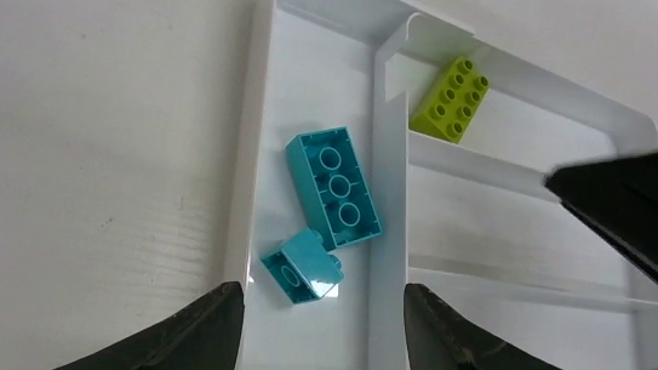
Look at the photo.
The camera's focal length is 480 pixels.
1. Turned upside down, would this picture show the lime-green brick at pixel x=444, y=114 on the gripper's right?
(A) no
(B) yes
(A) no
2. If a hook dragged the lime-green brick at pixel x=444, y=114 horizontally until it reached the nearer side edge of the picture, would it move left or right?
(A) left
(B) right
(B) right
